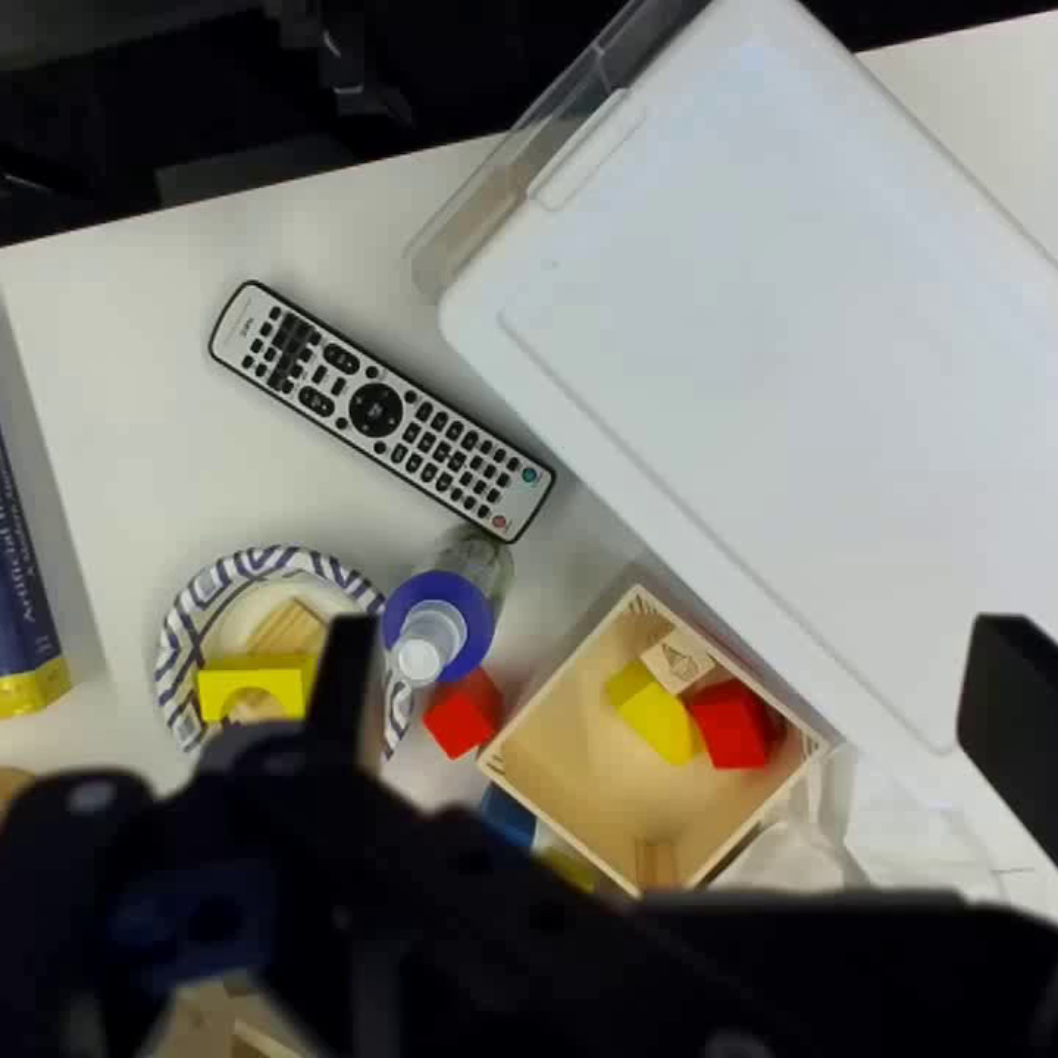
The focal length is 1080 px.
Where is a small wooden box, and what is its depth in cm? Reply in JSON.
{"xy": [598, 750], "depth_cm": 64.5}
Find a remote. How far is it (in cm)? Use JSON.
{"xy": [381, 413], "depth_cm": 60.3}
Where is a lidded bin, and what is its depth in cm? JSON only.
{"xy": [854, 369], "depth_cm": 48.1}
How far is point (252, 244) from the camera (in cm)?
61.3
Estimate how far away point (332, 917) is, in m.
0.100
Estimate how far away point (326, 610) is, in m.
0.623
